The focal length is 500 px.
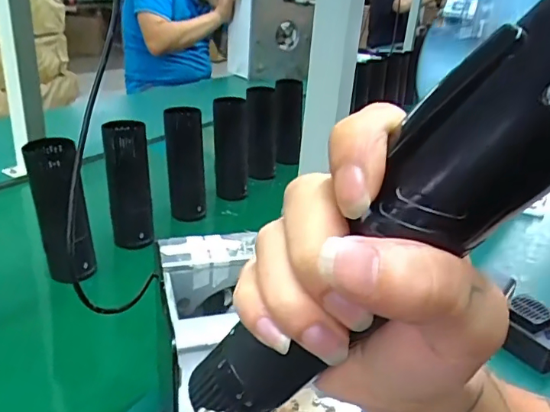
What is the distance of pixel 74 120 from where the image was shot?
134.9 cm

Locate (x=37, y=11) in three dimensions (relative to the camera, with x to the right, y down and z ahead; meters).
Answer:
(-0.976, -0.803, 2.074)

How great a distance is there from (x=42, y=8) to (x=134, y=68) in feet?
1.479

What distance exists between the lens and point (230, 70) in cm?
226.3

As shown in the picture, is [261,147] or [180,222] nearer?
[180,222]

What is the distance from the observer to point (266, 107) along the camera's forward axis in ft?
3.076

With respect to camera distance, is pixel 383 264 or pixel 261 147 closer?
pixel 383 264

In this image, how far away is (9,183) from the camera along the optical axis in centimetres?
86.0

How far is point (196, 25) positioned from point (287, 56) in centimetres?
38.0

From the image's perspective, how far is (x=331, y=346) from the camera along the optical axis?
0.154m

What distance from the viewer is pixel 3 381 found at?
1.656 feet

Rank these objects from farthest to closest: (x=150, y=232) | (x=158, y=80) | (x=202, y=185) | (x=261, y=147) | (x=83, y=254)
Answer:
(x=158, y=80), (x=261, y=147), (x=202, y=185), (x=150, y=232), (x=83, y=254)

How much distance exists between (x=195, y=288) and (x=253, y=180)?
57.2 centimetres

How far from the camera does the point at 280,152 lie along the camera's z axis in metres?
1.016

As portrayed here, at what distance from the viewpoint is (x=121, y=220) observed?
68.5 cm

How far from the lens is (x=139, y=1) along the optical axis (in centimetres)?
193.3

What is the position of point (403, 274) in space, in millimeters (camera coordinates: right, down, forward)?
(33, 18, 131)

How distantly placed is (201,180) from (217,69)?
5.303 ft

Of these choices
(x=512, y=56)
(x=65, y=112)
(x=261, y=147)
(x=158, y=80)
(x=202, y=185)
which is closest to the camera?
(x=512, y=56)

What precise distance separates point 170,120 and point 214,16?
1.294 m

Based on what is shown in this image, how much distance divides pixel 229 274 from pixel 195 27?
174.6 cm

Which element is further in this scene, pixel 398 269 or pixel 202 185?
pixel 202 185

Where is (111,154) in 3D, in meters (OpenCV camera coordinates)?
(-0.208, -0.066, 0.642)
